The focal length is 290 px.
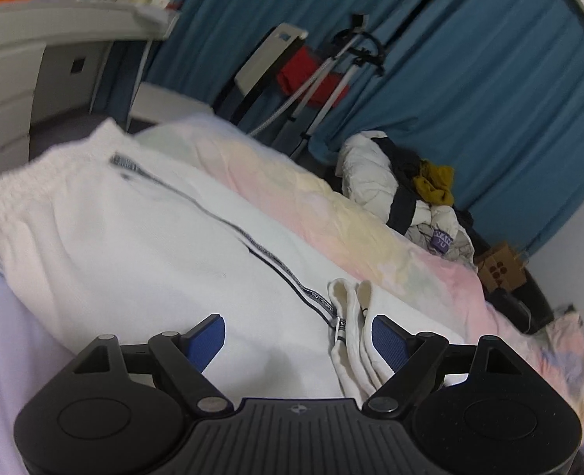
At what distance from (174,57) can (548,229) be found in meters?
2.801

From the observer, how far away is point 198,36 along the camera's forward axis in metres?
1.299

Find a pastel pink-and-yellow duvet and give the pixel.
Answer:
(335, 197)

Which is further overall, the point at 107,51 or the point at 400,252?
the point at 107,51

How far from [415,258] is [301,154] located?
1034mm

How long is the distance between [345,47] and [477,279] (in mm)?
1084

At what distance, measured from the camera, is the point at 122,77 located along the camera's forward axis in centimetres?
138.6

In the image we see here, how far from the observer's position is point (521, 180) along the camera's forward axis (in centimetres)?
147.1

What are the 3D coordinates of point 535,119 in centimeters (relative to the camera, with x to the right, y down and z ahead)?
(148.7, -75.7, 123.9)

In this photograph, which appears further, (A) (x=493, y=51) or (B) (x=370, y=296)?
(A) (x=493, y=51)

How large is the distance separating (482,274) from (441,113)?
104.4 cm

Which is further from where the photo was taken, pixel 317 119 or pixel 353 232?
pixel 317 119

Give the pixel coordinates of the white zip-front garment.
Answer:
[140, 252]

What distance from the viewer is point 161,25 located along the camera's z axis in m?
1.071

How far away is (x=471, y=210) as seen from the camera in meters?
1.649

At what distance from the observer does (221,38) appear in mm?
1304

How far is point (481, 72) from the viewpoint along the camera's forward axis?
1.193 meters

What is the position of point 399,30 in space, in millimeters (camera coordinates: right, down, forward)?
(564, -1119, 1213)

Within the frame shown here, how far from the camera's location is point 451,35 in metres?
1.120
